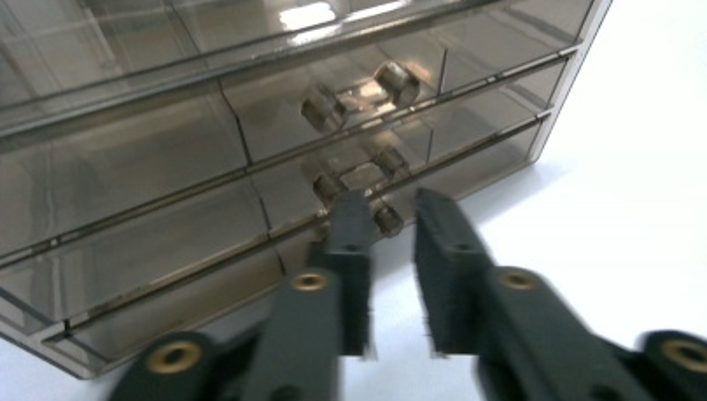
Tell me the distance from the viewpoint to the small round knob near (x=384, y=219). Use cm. 16 centimeters
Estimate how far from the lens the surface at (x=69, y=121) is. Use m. 0.08 meters
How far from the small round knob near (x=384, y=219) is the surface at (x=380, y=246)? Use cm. 2 centimeters
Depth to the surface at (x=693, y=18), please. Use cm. 33 centimeters
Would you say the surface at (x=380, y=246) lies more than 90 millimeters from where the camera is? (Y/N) Y
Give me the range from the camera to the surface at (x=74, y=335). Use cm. 12 centimeters
